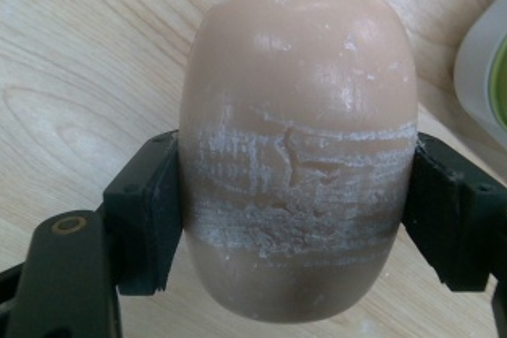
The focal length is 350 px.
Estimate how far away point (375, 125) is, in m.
0.069
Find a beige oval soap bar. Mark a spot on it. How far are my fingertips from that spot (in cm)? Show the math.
Where the fingertips would meet: pixel (298, 164), depth ~ 11.2 cm
Beige oval soap bar: pixel (297, 128), depth ~ 6.6 cm
Forward = object depth - fingertip depth = 6.6 - 11.2 = -4.6 cm
Right of the fingertips ~ -0.4 cm
Down from the fingertips ~ -0.9 cm
Total distance = sqrt(forward**2 + right**2 + down**2) = sqrt((-4.6)**2 + (-0.4)**2 + (-0.9)**2) = 4.7 cm
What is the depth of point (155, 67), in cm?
12.4
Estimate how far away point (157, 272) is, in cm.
7.1
